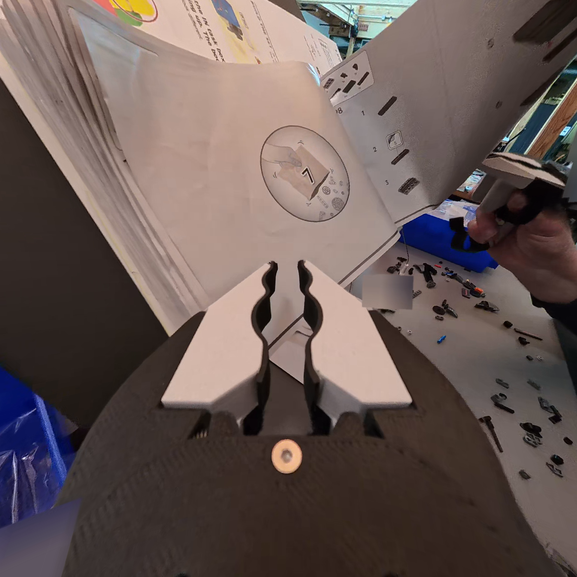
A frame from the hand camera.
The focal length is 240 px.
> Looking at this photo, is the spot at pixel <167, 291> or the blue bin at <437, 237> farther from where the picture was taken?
Seen from the camera, of the spot at pixel <167, 291> and the blue bin at <437, 237> the further one is the blue bin at <437, 237>.
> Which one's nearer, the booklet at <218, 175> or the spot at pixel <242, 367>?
Of the spot at pixel <242, 367> and the booklet at <218, 175>, the one nearer the lens is the spot at pixel <242, 367>.
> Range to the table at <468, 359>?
The camera depth at the table at <468, 359> is 41.3 cm.
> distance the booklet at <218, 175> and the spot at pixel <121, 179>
The 3D distance between the booklet at <218, 175> and the spot at pixel <121, 179> comes to 5.8 cm.
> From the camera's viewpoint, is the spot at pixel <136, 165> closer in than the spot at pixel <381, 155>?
yes
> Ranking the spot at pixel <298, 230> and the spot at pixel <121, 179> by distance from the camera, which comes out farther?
Between the spot at pixel <298, 230> and the spot at pixel <121, 179>, the object deeper in the scene is the spot at pixel <298, 230>.
